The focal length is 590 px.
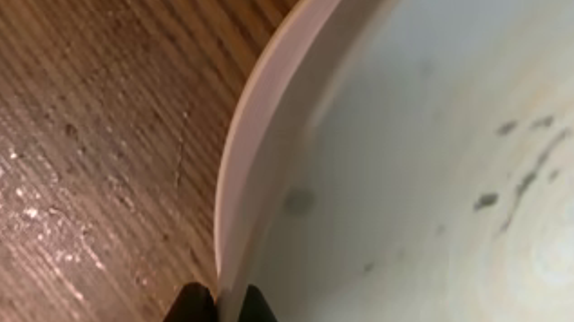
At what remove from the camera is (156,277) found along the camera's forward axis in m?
0.19

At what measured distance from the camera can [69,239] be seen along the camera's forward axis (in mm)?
181

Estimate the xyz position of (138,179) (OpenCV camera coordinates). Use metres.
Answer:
(-0.045, 0.006, 0.175)

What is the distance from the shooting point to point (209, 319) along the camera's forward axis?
0.282ft

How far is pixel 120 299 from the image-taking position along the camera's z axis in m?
0.19

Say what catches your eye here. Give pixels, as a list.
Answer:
- top plate (544, 178)

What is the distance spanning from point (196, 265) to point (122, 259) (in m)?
0.02

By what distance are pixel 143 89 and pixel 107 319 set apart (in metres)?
0.08

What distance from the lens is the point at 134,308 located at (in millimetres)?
191

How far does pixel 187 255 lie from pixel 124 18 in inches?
2.98

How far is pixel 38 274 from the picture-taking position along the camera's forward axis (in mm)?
185

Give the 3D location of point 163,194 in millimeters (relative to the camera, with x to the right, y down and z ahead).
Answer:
(-38, 10, 178)

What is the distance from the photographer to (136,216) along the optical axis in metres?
0.18

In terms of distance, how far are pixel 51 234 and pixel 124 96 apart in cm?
5.2

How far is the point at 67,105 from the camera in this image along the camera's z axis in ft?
0.55
